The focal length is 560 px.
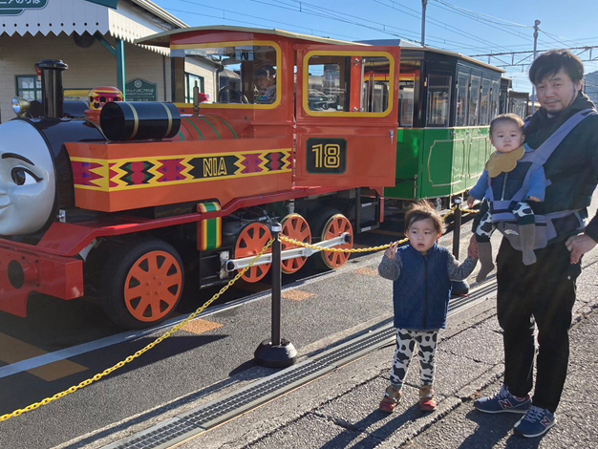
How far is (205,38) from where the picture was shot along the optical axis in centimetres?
599

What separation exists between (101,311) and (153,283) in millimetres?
935

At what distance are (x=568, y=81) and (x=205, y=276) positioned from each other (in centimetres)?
349

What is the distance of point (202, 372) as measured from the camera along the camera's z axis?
401 centimetres

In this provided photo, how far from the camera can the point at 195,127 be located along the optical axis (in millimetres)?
5412

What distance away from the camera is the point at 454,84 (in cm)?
853

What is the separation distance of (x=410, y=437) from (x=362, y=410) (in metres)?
0.35

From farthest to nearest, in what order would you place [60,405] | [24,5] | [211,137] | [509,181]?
[24,5]
[211,137]
[60,405]
[509,181]

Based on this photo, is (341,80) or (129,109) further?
(341,80)

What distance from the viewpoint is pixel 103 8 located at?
876 cm

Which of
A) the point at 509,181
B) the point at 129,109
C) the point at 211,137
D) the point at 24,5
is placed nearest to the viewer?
the point at 509,181

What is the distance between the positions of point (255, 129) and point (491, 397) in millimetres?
3603

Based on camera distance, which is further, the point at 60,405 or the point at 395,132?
the point at 395,132

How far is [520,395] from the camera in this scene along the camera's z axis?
11.0 feet

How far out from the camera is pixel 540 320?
3.01 meters

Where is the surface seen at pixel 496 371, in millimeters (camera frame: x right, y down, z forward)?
(1347, 1000, 3929)

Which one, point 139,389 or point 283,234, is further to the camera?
point 283,234

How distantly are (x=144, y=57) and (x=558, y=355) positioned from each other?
10.9 m

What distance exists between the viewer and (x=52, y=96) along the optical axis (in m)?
4.83

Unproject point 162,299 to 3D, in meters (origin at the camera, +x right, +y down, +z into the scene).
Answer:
(-1.17, 0.64, 4.86)

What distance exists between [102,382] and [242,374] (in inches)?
37.2

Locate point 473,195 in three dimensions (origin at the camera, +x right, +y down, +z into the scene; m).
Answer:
(1.00, -0.17, 3.26)

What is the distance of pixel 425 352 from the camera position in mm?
3321
